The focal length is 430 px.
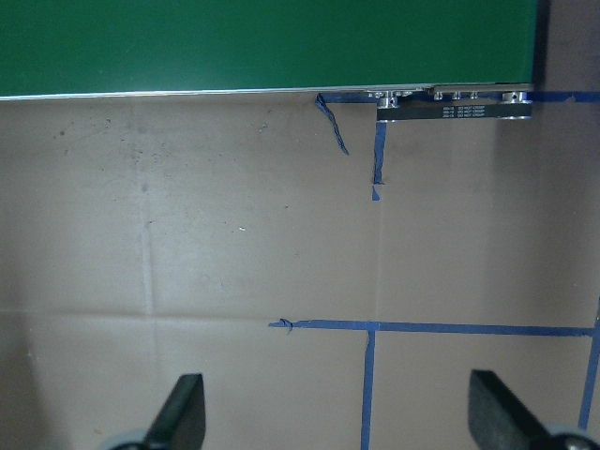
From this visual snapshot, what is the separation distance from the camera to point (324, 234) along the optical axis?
0.45m

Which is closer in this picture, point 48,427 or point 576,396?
point 576,396

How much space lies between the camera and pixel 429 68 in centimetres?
34.5

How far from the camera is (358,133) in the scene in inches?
16.86

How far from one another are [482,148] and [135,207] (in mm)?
360

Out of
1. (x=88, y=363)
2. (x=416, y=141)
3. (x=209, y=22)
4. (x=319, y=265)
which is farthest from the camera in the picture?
(x=88, y=363)

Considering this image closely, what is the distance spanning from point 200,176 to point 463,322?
31.7 cm

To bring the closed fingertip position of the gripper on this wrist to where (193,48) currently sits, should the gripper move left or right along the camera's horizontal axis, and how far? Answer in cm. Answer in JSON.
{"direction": "left", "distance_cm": 10.3}

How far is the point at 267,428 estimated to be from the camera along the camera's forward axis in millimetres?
505

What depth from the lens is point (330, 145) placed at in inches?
17.04

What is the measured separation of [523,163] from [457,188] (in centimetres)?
6.6

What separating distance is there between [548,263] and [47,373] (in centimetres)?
57.6

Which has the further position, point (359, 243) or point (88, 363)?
point (88, 363)

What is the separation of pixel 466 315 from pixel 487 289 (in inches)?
1.42

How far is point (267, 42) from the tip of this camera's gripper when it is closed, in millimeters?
283

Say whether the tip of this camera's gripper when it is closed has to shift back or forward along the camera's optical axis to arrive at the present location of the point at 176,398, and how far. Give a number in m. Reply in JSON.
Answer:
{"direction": "back", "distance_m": 0.034}

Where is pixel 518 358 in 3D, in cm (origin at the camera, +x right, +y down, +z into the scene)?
(23.0, 14.7, 46.7)

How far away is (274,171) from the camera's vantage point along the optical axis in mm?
442

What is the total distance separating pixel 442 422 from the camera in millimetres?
488

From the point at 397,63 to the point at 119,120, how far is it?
281mm

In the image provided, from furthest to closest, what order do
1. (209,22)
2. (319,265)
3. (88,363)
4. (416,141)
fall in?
(88,363) > (319,265) > (416,141) > (209,22)

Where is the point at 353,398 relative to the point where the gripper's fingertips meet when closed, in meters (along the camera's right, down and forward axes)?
(0.044, 0.140, 0.330)

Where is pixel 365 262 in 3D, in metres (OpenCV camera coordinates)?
(0.062, 0.042, 0.456)

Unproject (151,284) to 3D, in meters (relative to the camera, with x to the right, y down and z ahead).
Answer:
(-0.170, 0.069, 0.477)

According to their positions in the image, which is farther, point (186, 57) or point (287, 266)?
point (287, 266)

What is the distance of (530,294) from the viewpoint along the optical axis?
451 mm

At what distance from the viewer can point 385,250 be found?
1.482ft
